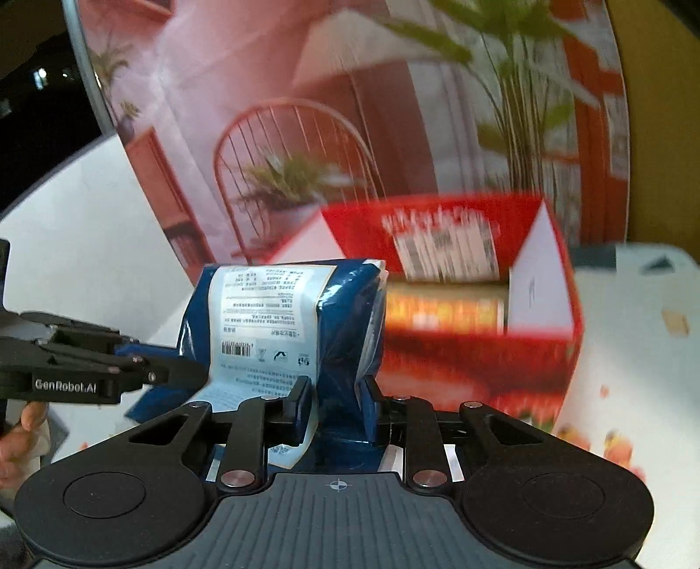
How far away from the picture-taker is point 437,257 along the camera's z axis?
418 millimetres

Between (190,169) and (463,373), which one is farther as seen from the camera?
(190,169)

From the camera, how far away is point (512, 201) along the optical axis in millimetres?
328

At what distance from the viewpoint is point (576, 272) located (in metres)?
0.374

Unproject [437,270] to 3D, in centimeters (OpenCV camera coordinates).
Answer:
(14.1, -4.4, 42.9)

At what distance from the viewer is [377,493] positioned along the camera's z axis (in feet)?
0.173

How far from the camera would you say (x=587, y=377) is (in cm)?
25.1

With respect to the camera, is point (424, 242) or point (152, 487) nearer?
point (152, 487)

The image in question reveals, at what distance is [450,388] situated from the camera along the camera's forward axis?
9.14 inches

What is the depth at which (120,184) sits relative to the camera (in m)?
0.987

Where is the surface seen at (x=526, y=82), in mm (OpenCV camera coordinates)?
(321, -366, 381)

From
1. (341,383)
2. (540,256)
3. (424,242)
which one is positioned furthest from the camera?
(424,242)

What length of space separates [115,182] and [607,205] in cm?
146.4

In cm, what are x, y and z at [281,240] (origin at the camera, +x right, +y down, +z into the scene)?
(-13.2, -15.8, 82.1)

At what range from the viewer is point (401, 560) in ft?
0.120

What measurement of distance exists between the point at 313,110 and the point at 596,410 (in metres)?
0.662

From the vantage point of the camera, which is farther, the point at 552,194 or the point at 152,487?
the point at 552,194

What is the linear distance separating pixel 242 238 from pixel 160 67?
0.547 metres

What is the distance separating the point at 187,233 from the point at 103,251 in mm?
435

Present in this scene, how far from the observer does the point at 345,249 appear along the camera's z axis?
483mm

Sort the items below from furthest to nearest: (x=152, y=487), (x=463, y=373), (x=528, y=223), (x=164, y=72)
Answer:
(x=164, y=72), (x=528, y=223), (x=463, y=373), (x=152, y=487)

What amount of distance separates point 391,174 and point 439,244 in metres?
0.266

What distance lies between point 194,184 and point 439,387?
32.73 inches
